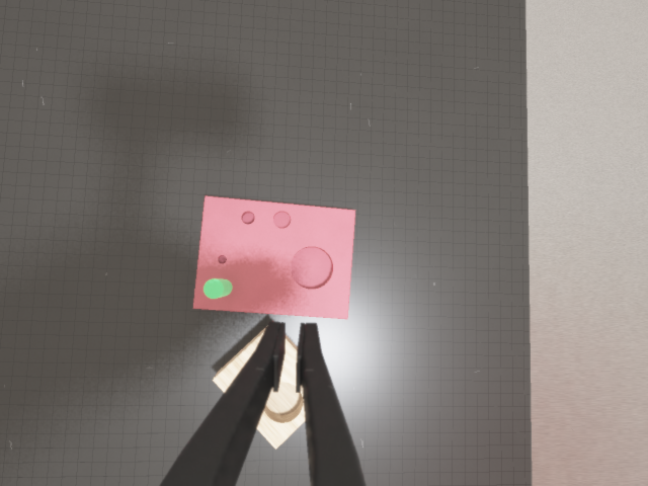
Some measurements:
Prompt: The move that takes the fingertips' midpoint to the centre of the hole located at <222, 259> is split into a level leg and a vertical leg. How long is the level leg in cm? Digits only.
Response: 5.9

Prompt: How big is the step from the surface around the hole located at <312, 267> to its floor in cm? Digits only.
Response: 0.9

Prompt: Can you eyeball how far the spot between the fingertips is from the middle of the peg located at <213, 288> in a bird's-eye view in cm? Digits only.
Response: 4.8

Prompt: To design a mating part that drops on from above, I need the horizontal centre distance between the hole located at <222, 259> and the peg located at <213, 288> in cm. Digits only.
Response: 2.0

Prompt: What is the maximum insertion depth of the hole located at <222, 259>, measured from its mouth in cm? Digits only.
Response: 0.6

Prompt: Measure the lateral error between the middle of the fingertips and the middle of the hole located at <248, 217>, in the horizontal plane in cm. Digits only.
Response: 7.3

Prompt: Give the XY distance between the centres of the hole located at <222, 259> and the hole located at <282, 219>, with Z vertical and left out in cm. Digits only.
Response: 5.0

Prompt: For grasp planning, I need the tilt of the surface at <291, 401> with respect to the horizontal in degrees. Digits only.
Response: 0

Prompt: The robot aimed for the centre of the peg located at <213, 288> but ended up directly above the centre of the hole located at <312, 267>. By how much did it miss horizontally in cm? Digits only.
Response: 6.3

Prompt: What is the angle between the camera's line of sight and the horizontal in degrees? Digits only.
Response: 82

